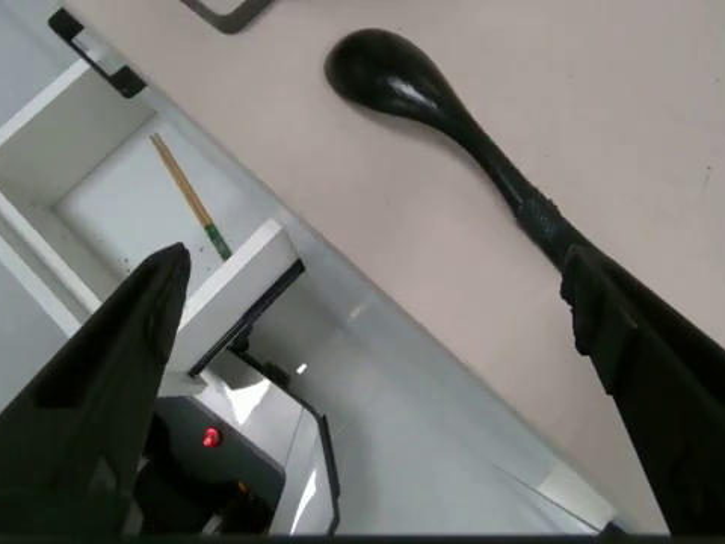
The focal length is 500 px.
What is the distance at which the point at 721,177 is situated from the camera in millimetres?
223

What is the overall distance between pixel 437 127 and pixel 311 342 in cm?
78.6

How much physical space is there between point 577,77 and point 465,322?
0.13 metres

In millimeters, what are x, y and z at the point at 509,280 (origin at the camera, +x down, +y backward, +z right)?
(4, -213, 63)

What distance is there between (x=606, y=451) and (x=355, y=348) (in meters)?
0.76

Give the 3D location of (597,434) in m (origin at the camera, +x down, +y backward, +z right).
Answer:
(0.065, -0.199, 0.094)

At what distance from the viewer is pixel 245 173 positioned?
233mm

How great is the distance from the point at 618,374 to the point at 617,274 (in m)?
0.02

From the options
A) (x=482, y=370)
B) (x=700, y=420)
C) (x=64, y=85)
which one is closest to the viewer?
(x=700, y=420)

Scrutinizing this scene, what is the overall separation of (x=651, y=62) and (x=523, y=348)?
0.15 meters

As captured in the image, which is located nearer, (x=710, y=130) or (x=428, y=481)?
(x=710, y=130)

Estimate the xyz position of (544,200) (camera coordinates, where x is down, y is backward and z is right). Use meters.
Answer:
(-0.030, -0.205, 0.075)

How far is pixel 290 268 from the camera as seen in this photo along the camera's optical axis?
62.3 centimetres

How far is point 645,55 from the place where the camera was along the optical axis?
0.778ft

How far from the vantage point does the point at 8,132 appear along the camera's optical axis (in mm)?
532

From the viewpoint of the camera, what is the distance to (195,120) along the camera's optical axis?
0.757 ft

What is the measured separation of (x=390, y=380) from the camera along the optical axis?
0.93 metres

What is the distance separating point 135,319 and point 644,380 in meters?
0.10

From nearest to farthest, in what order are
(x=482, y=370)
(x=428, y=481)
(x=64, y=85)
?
(x=482, y=370)
(x=64, y=85)
(x=428, y=481)

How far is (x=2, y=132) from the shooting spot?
1.746ft

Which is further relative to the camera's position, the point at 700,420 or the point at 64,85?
the point at 64,85

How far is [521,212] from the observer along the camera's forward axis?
0.676 feet
